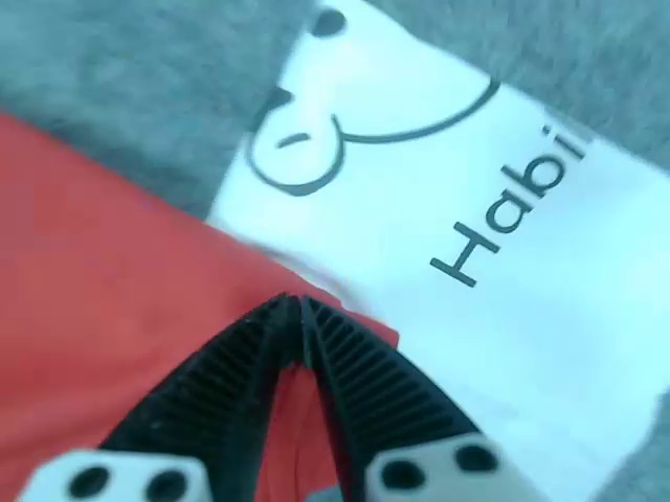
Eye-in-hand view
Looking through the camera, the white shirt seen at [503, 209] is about 16 centimeters away.
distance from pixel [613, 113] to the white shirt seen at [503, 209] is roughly 7 centimeters
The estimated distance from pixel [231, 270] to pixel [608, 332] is 13 centimeters.
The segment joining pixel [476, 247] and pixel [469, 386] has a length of 5 centimeters.
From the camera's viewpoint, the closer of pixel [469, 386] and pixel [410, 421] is pixel [410, 421].
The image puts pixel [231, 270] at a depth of 14 centimeters.
